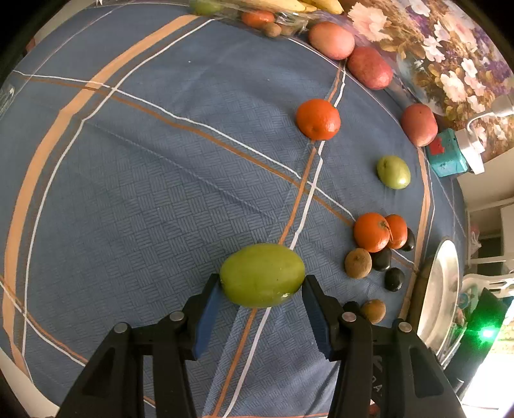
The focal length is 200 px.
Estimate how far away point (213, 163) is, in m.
0.132
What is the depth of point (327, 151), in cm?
17.0
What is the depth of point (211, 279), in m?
0.108
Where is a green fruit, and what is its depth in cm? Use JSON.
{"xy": [262, 274], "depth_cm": 10.2}
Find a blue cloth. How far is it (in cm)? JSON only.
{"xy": [160, 192], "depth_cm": 11.7}
